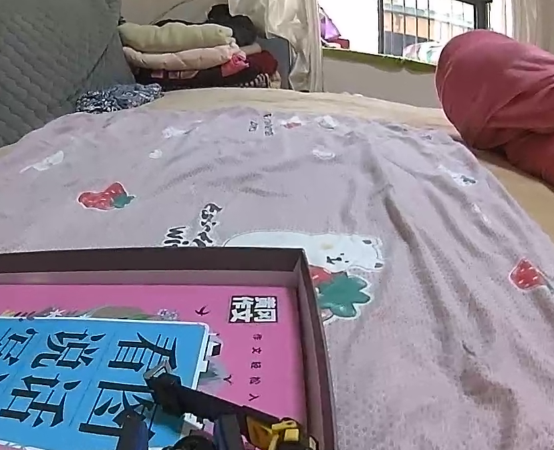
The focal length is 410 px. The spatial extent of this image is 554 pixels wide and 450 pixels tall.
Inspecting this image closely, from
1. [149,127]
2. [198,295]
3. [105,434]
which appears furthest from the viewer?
[149,127]

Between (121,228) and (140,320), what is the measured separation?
177mm

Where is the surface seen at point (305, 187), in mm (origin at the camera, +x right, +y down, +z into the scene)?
(36, -47, 511)

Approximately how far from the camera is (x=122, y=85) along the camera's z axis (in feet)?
5.08

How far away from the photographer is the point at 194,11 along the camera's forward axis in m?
2.46

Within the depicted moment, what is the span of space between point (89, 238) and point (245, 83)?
1.64 metres

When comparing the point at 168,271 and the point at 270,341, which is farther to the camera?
the point at 168,271

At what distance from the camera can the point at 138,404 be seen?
0.18 metres

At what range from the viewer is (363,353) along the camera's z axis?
24.4cm

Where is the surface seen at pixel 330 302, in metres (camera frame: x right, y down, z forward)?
(0.040, 0.055, 0.297)

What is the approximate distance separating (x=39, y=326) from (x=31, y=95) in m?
1.09

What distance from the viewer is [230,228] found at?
0.41 metres

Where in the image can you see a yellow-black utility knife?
(272, 433)

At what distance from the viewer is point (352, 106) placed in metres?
1.32

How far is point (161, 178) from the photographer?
53.0 centimetres

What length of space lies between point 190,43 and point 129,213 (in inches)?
61.18

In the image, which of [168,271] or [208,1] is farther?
[208,1]

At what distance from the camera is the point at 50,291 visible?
0.28 meters
